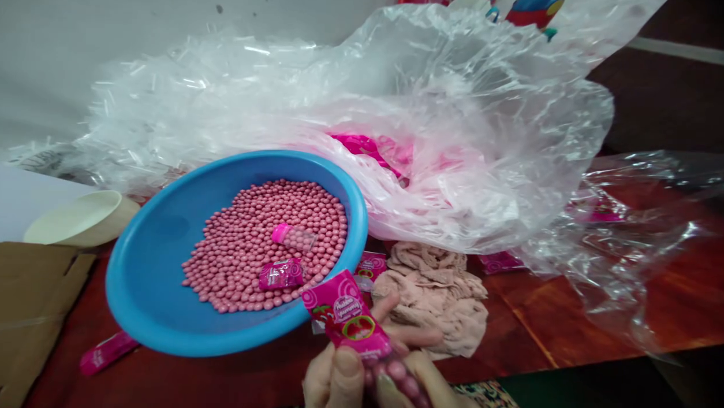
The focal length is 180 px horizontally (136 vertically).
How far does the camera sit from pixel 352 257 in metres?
0.184

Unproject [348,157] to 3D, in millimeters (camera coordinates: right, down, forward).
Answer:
(-21, -90, 263)

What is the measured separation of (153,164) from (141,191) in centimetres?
9.2

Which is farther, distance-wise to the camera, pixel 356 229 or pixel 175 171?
pixel 175 171

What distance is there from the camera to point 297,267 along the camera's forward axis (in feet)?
0.704

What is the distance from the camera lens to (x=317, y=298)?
0.381 feet

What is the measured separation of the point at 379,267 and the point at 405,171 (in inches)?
8.51

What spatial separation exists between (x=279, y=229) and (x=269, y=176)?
0.148 metres

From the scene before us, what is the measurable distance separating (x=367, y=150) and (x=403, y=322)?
14.59 inches

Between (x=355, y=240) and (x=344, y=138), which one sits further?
(x=344, y=138)

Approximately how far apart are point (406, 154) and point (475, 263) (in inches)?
9.53

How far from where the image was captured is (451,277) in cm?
24.3

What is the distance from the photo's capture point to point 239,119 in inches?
10.80

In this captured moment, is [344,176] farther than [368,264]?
No

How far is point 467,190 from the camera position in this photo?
0.235 metres

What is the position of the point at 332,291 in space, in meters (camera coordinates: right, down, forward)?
(-0.020, 0.076, 0.119)

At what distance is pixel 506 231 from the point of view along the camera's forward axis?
22.8 cm

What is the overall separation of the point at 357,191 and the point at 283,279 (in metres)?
0.171

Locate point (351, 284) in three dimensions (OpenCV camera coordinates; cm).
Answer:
(-0.8, 7.5, 13.0)

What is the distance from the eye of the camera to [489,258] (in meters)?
0.268

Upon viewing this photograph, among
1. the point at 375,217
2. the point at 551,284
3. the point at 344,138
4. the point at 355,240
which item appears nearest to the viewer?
the point at 355,240

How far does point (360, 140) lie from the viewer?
382mm

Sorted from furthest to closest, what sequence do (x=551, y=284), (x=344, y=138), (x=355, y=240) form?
1. (x=344, y=138)
2. (x=551, y=284)
3. (x=355, y=240)
